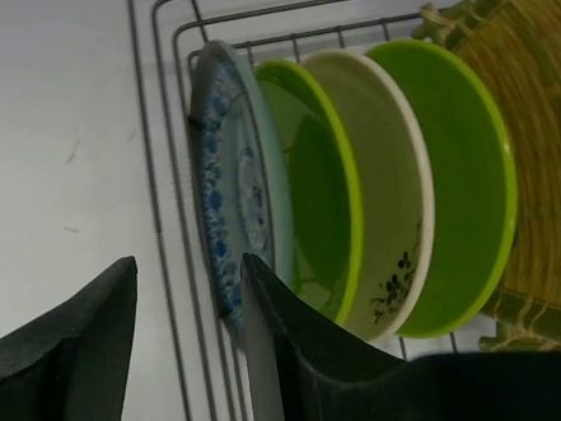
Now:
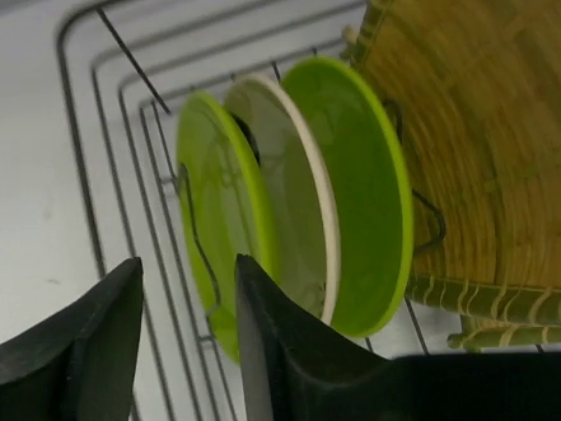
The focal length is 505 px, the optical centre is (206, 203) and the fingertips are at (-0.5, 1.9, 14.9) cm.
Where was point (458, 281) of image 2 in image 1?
[519, 295]
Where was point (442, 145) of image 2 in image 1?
[526, 154]
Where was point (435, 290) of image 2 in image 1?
[491, 299]
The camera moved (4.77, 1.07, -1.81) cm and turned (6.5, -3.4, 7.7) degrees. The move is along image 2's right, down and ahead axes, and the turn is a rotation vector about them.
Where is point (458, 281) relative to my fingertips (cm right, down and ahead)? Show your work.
Match in image 1: (519, 295)
Lens distortion: small
Without the rotation = (519, 295) rotated by (-6.5, 3.4, -7.7) degrees = (584, 312)
Disparity in x = 584 - 458 = 126 px
Pixels from centre = 584 - 206 = 378 px
Depth = (focal length * move right - pixels from centre * move ahead) / disparity = (505 * 4.77 - 378 * (-1.81)) / 126 = (2408.85 - (-684.18)) / 126 = 3093.03 / 126 = 24.5 cm
Right of the camera ~ 12.4 cm
Down from the camera ~ 3.8 cm
Offset = (right, down, depth) - fingertips = (12.4, 3.8, 24.5) - (-0.5, 1.9, 14.9) = (12.9, 1.9, 9.6) cm
Would the fingertips close on that exact spot? no
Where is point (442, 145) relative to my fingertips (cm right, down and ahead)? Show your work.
Match in image 1: (526, 154)
Lens distortion: small
Without the rotation = (526, 154) rotated by (-6.5, 3.4, -7.7) degrees = (560, 165)
Disparity in x = 560 - 442 = 118 px
Pixels from centre = 560 - 206 = 354 px
Depth = (focal length * move right - pixels from centre * move ahead) / disparity = (505 * 4.77 - 354 * (-1.81)) / 118 = (2408.85 - (-640.74)) / 118 = 3049.59 / 118 = 25.8 cm
Right of the camera = (x - centre x) * depth / focal length = (442 - 206) * 25.8 / 505 = 12.1 cm
Down from the camera = (y - centre y) * depth / focal length = (145 - 203) * 25.8 / 505 = -3.0 cm
Offset = (right, down, depth) - fingertips = (12.1, -3.0, 25.8) - (-0.5, 1.9, 14.9) = (12.6, -4.9, 10.9) cm
Would the fingertips close on that exact spot? no
